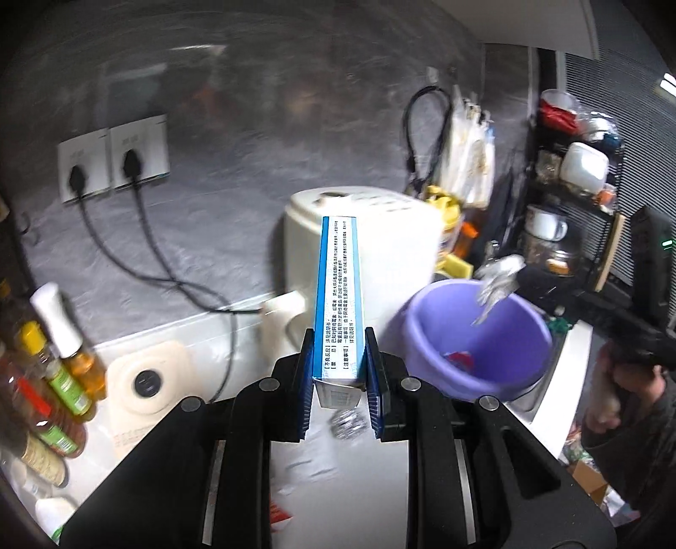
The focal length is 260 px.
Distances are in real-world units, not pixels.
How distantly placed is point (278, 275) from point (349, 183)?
0.227 meters

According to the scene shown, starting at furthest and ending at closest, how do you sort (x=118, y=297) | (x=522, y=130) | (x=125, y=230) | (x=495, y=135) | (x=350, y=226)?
(x=495, y=135) > (x=522, y=130) > (x=118, y=297) > (x=125, y=230) > (x=350, y=226)

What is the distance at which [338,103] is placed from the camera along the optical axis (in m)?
0.397

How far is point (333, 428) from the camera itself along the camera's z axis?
0.316 meters

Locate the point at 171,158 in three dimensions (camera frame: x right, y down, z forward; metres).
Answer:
(-0.233, -0.159, 0.286)

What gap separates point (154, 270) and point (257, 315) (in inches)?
8.63

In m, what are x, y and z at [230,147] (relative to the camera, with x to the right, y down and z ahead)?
(-0.160, -0.185, 0.334)

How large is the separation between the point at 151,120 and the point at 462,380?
477mm

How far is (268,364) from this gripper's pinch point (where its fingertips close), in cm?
32.4

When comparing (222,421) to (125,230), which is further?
(125,230)

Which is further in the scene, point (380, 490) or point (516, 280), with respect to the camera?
point (380, 490)

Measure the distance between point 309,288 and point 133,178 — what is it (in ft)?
0.964

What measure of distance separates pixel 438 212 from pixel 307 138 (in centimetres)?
24.7

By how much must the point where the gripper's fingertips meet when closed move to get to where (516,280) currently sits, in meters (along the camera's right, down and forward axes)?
(0.168, -0.026, 0.071)

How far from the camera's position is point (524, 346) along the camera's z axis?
0.284 metres

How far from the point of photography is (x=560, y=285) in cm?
15.3

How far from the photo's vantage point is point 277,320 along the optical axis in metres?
0.346

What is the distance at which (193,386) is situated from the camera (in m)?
0.318

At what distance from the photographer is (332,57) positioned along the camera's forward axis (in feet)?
1.118

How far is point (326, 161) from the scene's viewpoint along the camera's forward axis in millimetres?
443

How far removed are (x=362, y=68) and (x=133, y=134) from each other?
0.409m

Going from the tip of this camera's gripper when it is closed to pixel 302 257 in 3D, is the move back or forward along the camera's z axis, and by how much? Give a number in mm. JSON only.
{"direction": "forward", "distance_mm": 204}

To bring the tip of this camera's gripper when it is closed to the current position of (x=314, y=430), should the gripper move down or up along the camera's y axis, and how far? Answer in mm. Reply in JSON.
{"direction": "down", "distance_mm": 185}

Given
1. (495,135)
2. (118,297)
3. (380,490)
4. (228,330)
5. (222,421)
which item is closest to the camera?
(222,421)

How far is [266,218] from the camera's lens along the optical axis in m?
0.428

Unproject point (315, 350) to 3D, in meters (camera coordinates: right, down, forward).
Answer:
(-0.009, 0.033, 0.105)

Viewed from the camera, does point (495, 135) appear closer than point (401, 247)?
No
